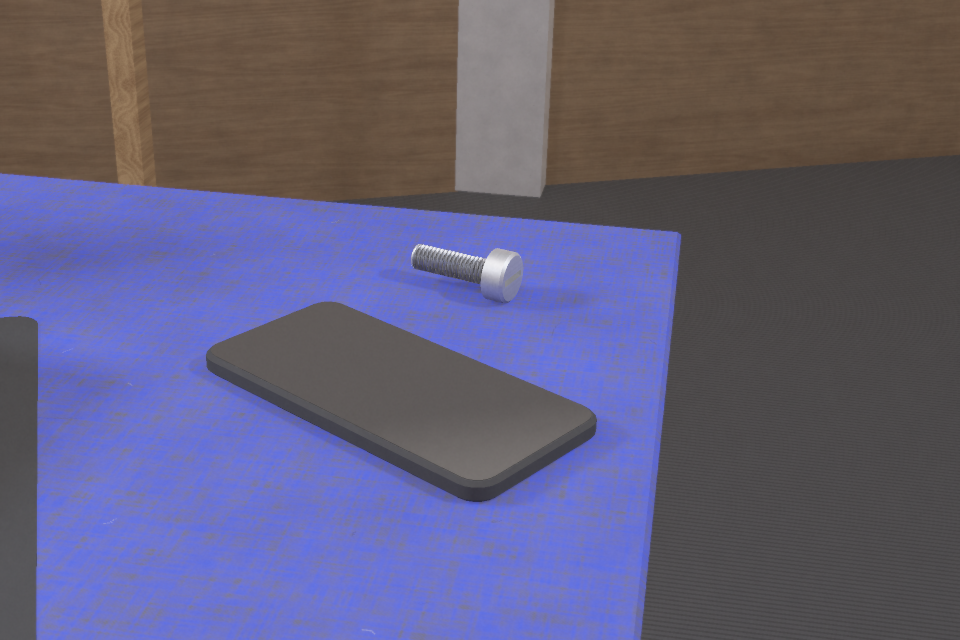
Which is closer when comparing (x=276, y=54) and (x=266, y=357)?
(x=266, y=357)

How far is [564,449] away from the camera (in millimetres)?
470

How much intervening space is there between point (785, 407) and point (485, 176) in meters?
1.155

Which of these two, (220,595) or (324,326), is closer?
(220,595)

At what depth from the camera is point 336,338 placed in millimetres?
534

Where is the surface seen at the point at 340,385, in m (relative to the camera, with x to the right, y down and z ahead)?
(-0.052, 0.024, 0.499)

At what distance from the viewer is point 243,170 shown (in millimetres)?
3097

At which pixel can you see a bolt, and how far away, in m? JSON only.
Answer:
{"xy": [485, 273], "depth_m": 0.578}

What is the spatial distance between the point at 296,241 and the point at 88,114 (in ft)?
8.068

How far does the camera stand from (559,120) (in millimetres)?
3265

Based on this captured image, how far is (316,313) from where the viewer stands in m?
0.555

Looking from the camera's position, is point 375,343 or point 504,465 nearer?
point 504,465

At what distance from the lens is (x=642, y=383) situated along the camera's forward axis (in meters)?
0.524

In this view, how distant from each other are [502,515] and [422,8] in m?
2.729

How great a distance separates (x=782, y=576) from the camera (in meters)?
1.886

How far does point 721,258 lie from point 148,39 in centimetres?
132.9

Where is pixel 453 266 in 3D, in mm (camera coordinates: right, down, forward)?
(-12, -24, 592)

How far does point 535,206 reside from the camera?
3190 mm
